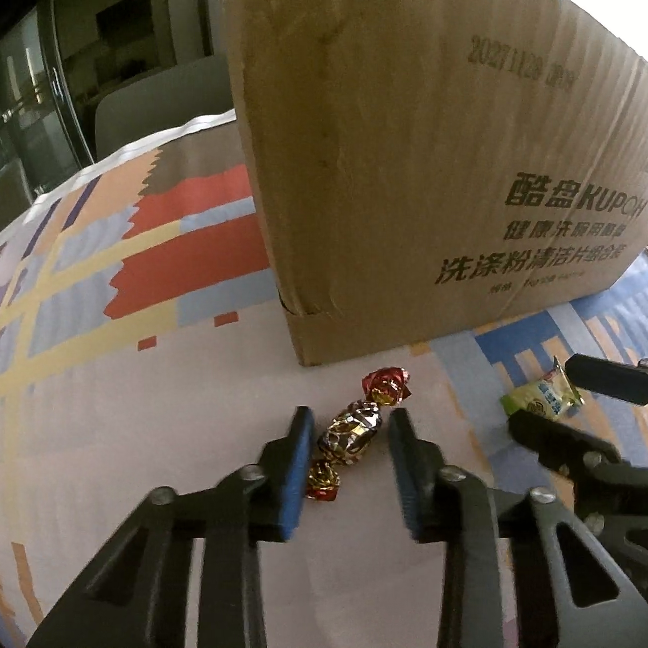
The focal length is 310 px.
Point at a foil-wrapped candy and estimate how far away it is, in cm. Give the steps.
Position in the image: (350, 432)
Opposite edges: (334, 418), (369, 444)
Apparent size = sqrt((369 - 334)^2 + (444 - 418)^2) = 44 px
Real size ≈ 1.6 cm
Depth = focal length * real size / apparent size = 310 * 1.6 / 44 = 11.3 cm
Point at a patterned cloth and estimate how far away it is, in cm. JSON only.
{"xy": [125, 358], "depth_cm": 13.9}
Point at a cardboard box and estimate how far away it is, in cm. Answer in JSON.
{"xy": [452, 165], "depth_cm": 6.1}
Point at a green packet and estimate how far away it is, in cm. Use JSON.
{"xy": [549, 397], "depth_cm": 11.9}
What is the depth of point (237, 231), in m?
0.191
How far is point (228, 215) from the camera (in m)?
0.201
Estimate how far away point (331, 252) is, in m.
0.078
